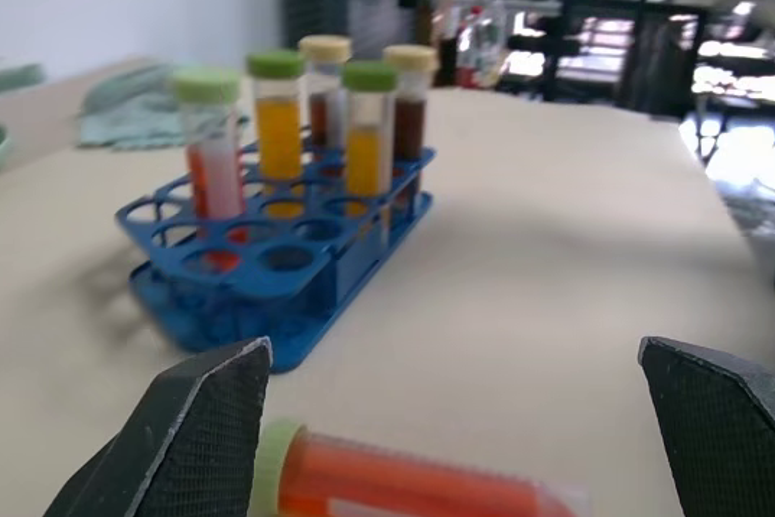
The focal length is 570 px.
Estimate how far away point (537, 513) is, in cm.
18.9
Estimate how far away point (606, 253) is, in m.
0.401
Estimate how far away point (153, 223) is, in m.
0.307
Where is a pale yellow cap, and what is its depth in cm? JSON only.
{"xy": [319, 46], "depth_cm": 39.1}
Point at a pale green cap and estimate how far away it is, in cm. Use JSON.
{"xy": [280, 432], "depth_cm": 20.0}
